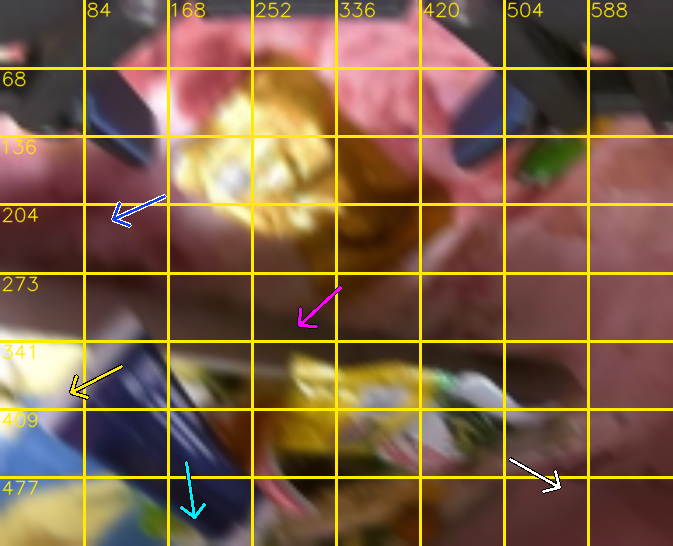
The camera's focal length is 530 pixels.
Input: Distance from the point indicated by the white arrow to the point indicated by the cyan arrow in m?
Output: ~0.375 m
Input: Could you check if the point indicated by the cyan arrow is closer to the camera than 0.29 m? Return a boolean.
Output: true
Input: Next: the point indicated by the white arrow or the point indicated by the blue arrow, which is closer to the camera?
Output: the point indicated by the blue arrow
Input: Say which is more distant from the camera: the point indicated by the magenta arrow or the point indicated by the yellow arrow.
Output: the point indicated by the magenta arrow
